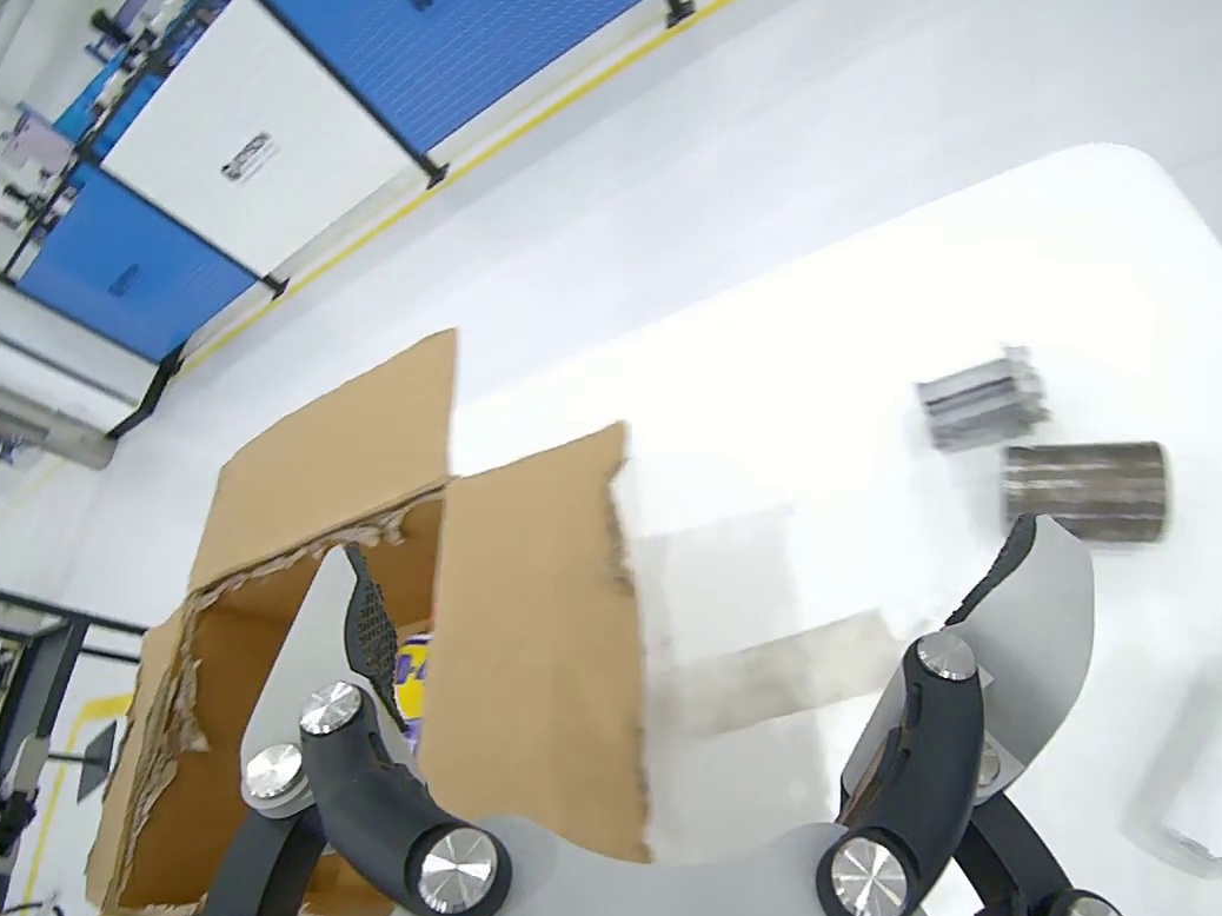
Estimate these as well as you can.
Q1. Would you mind estimating how wide the ribbed metal cylinder at pixel <982, 398> is?
A1. 67 mm

Q2. Between the ribbed metal cylinder at pixel <982, 398> and the box at pixel <529, 618>, what's closest to the camera?
A2. the box

